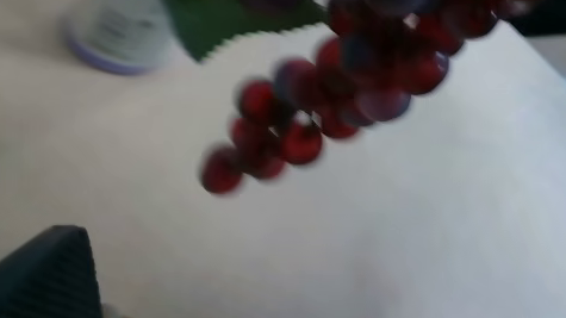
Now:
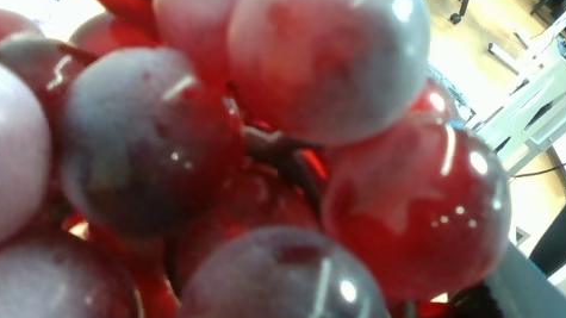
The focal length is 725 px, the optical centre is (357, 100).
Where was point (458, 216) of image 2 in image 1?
moved
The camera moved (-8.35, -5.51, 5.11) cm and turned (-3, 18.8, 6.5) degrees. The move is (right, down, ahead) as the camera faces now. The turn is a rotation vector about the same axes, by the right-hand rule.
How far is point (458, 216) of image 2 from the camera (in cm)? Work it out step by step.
Match in image 1: it moved, so can't triangulate
Estimated depth ≈ 8.4 cm
